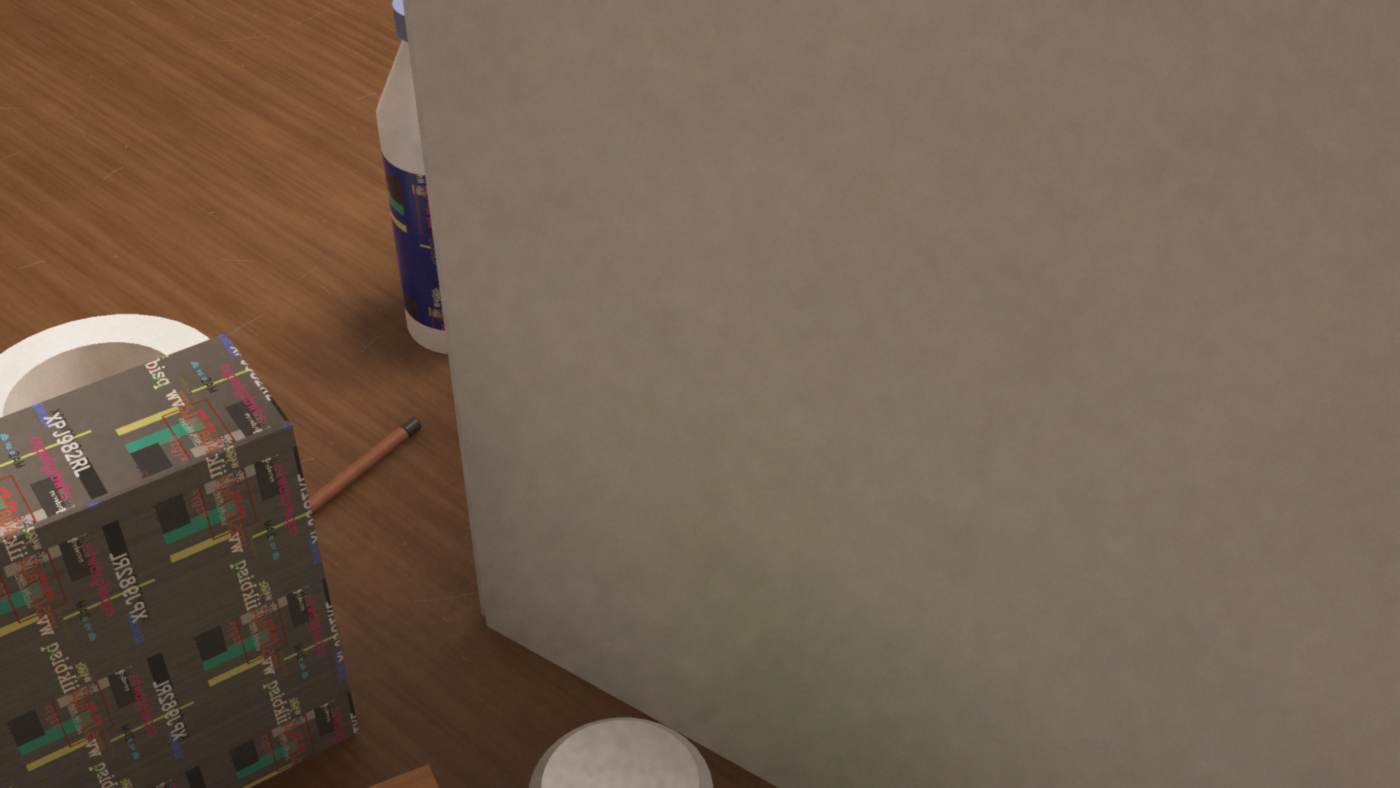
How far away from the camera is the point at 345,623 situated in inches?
27.17

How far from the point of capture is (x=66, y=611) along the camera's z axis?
1.735 feet

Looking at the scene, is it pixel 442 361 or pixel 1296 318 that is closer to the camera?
pixel 1296 318

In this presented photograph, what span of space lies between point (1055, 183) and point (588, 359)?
195mm

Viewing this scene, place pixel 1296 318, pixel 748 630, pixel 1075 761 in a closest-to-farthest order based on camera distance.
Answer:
pixel 1296 318 < pixel 1075 761 < pixel 748 630

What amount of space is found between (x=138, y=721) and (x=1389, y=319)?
0.425 m

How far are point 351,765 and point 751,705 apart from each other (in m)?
0.158

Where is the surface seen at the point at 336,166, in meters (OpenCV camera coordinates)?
(-0.207, -0.130, 0.944)

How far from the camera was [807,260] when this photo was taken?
465 mm

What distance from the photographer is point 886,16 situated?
40.3 cm

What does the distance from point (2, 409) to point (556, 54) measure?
37.1 centimetres

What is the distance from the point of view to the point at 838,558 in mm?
531

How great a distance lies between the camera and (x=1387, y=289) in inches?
14.46

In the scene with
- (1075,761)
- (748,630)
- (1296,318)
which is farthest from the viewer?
(748,630)

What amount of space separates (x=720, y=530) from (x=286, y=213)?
446 mm

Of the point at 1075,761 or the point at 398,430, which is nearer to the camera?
the point at 1075,761

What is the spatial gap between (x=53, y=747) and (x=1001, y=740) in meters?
0.316

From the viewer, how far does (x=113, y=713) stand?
0.566 metres

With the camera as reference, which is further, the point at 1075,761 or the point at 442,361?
the point at 442,361

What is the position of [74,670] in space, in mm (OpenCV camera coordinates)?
(-206, 91, 545)

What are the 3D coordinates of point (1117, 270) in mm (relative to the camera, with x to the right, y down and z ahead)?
(102, -30, 406)

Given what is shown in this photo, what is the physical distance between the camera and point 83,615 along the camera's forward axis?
534 mm

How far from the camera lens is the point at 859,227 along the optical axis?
446 mm
